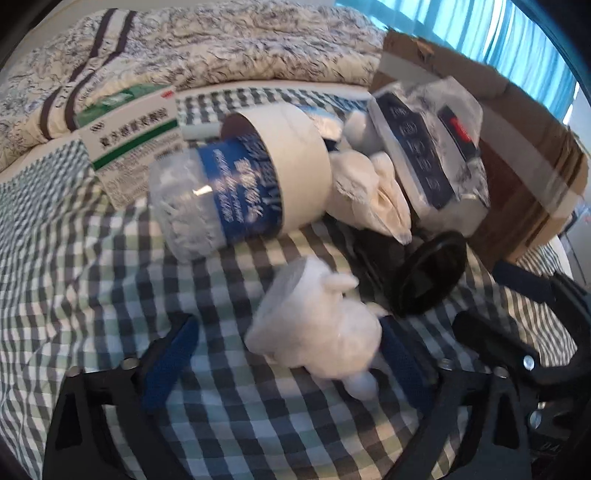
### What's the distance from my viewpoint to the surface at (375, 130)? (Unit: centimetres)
The camera is 14.5 centimetres from the surface at (375, 130).

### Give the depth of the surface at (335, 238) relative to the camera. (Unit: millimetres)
Estimated at 147 millimetres.

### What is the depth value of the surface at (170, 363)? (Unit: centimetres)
7.2 centimetres from the camera.

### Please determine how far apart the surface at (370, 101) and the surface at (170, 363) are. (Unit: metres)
It comes to 0.209 metres.

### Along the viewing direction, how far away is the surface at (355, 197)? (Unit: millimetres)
Looks like 102 millimetres.

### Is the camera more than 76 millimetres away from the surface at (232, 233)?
yep

